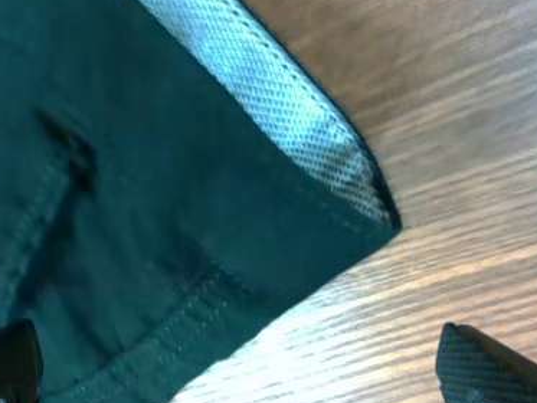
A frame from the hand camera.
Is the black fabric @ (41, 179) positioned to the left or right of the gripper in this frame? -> left
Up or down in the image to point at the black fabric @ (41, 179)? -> up
